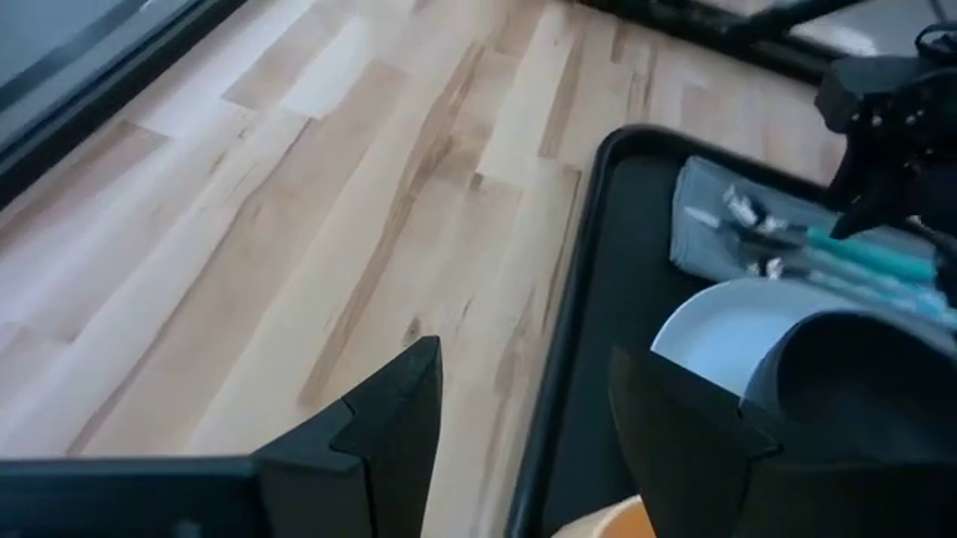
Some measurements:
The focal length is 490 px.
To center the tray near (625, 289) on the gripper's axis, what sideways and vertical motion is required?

You'd move 9.8 cm right and 8.2 cm down.

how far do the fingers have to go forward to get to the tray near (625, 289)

Roughly 24.8 cm ahead of the tips.

